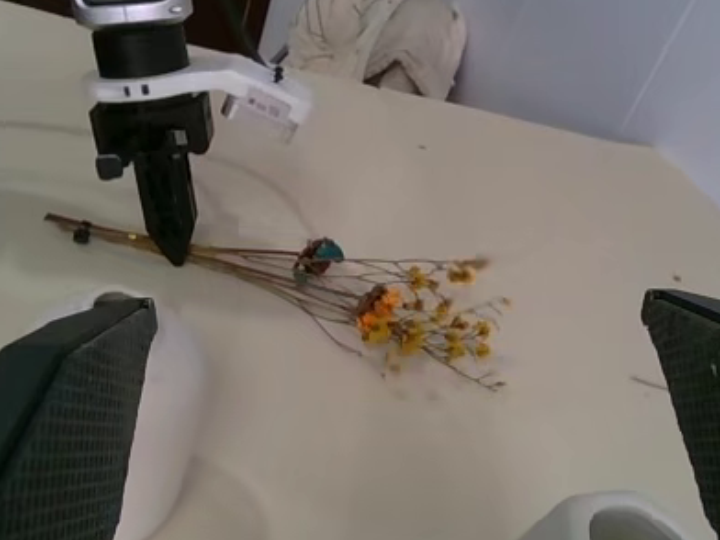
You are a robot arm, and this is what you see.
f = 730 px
Would you say the spot at pixel (485,485) is behind the spot at pixel (122,427), depth-wise, from the camera's view?
Yes.
Does the spot at pixel (430,2) appear closer to the camera than the short white domed vase near (166,423) in this picture?
No.
the depth at the spot at pixel (278,467), in centimeters?
Judging by eye, the spot at pixel (278,467) is 34.3 centimetres from the camera.
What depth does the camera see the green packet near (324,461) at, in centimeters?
I don't see a green packet.
